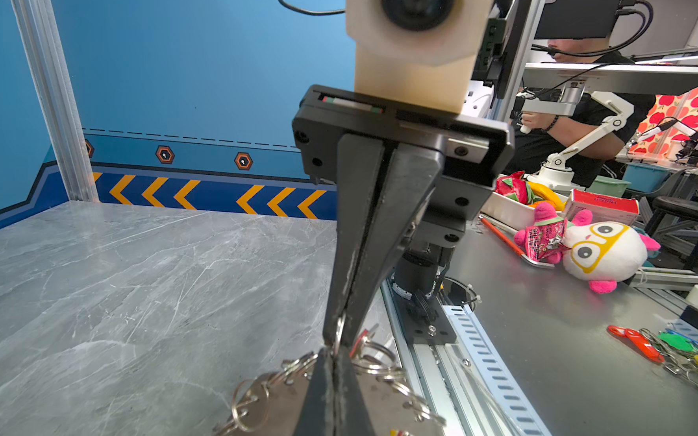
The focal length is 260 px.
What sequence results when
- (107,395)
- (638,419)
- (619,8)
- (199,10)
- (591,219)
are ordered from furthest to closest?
(619,8) > (591,219) > (199,10) > (638,419) > (107,395)

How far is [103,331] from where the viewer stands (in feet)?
1.006

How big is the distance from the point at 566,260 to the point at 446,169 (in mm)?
575

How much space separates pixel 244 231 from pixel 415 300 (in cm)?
36.9

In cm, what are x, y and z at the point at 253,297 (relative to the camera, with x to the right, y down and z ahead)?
(-14.4, 11.0, 39.0)

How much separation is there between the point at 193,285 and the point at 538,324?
528 mm

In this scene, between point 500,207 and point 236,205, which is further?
point 500,207

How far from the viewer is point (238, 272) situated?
437 millimetres

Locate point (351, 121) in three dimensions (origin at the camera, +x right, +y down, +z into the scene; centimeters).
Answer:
(0.1, -4.2, 12.1)

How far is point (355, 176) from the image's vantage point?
0.112 meters

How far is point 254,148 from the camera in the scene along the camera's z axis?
2.131ft

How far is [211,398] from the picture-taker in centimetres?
26.1

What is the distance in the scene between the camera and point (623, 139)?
3.486 ft

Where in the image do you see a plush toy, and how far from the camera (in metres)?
(603, 253), 0.513 metres

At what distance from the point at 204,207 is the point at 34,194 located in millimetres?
343

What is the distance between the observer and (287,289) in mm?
417

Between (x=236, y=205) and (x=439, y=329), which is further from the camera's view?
(x=236, y=205)

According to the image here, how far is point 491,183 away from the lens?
0.426 feet
